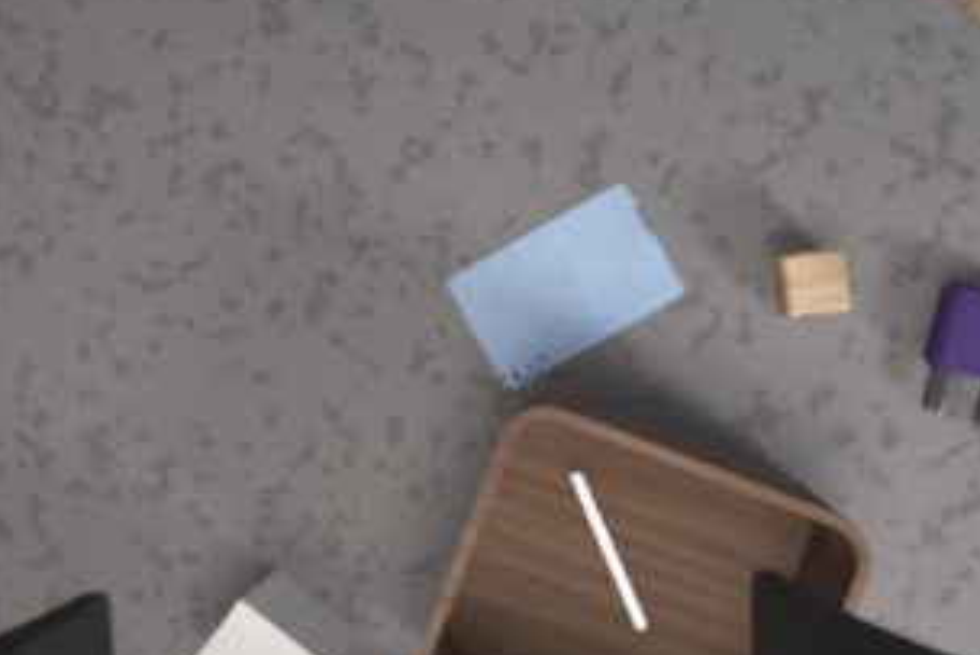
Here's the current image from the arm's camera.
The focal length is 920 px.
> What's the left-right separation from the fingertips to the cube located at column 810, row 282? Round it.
13 cm to the right or so.
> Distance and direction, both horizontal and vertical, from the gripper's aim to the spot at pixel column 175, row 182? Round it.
Jog 13 cm to the left and 6 cm up.
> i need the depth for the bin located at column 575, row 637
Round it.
That's 39 cm.
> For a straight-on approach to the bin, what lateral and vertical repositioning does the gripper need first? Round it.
Move 4 cm to the right and 13 cm down.
